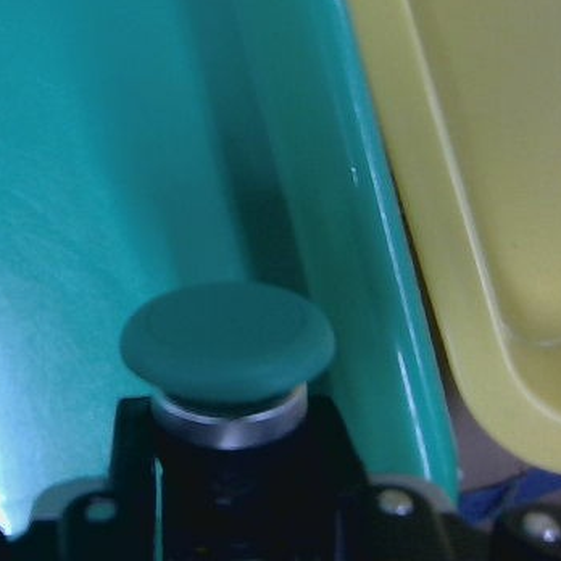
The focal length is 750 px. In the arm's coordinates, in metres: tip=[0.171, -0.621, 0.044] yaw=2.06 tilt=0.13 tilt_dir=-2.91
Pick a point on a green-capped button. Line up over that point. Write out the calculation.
Green-capped button: pixel (228, 345)
Where the gripper would land: (224, 444)
Offset right in the picture ~ -0.001 m
Offset up in the picture ~ 0.026 m
Picture right, in the arm's axes = (cos(yaw), sin(yaw)) = (cos(2.06), sin(2.06)) = (-0.470, 0.883)
Picture up, in the arm's axes = (-sin(yaw), cos(yaw)) = (-0.883, -0.470)
Move = offset right * picture right + offset up * picture up = -0.001 * (-0.470, 0.883) + 0.026 * (-0.883, -0.470) = (-0.022, -0.013) m
Target = tip + move = (0.171, -0.621) + (-0.022, -0.013) = (0.149, -0.634) m
Distance to move = sqrt((-0.022)**2 + (-0.013)**2) = 0.026 m
Lined up to begin with (within 0.02 m)? 0.026 >= 0.02, so no
